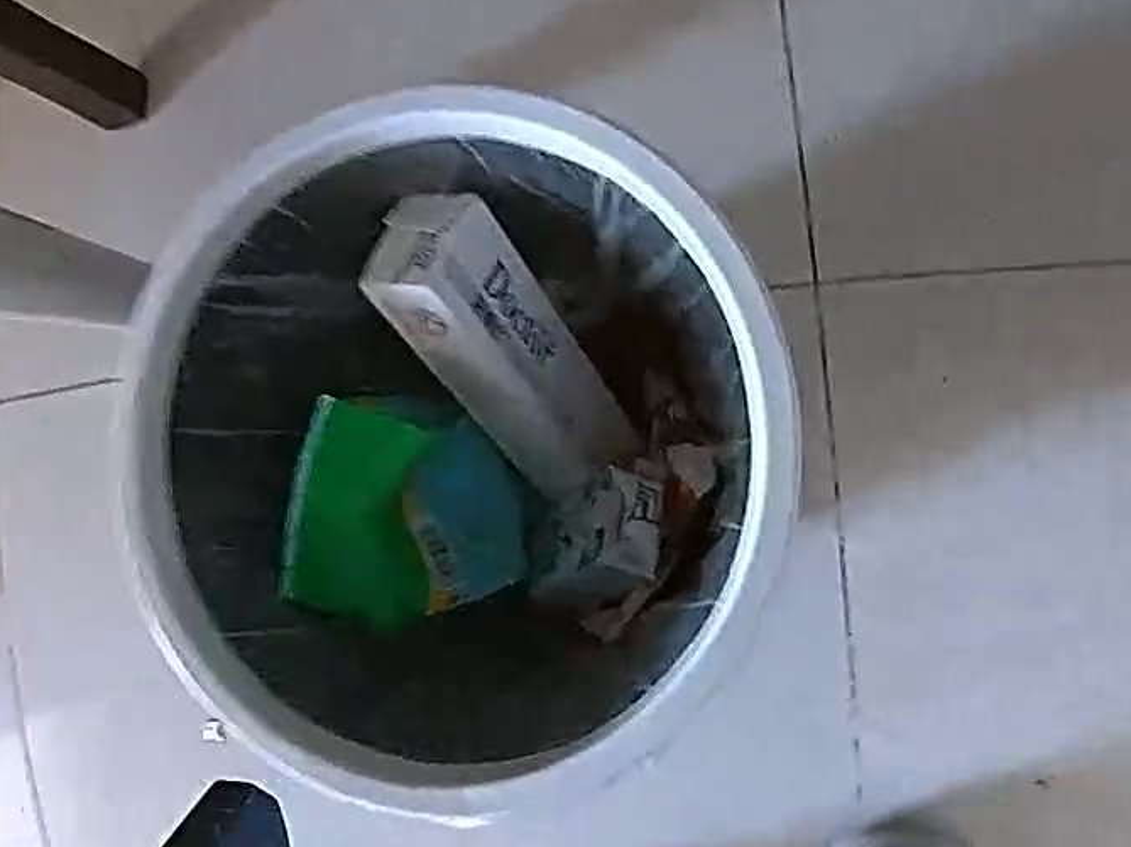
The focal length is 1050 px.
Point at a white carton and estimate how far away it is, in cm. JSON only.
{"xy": [450, 279], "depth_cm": 36.7}
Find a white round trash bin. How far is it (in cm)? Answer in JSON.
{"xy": [487, 707], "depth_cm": 39.0}
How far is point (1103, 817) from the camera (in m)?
0.577
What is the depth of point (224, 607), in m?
0.360
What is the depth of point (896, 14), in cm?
57.2
